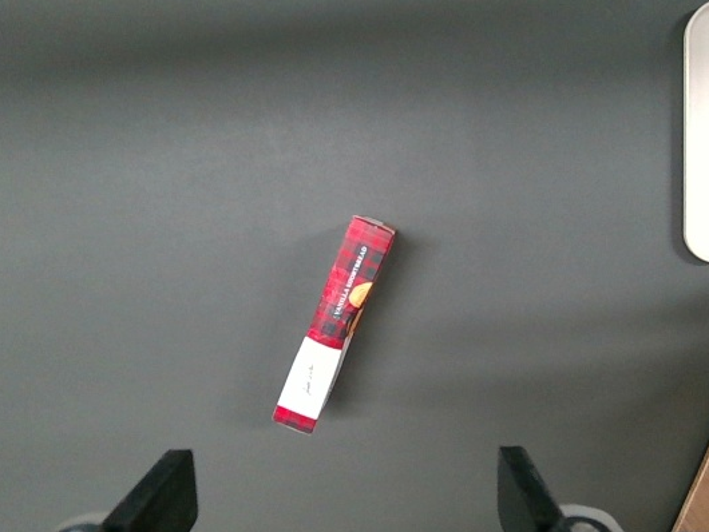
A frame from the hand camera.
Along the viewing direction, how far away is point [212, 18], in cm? In this image, the depth of point [212, 18] is roughly 54.1 cm.
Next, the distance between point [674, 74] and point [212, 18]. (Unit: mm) The segment joining point [674, 74] and point [212, 18] has a length of 470 mm.
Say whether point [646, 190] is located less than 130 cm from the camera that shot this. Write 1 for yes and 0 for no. 1
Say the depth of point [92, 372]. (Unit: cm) In this image, the depth of point [92, 372] is roughly 58.8 cm.
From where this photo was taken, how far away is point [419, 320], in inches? The distance between the lens and point [419, 320] is 21.8 in.
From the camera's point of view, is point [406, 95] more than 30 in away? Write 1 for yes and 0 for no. 0
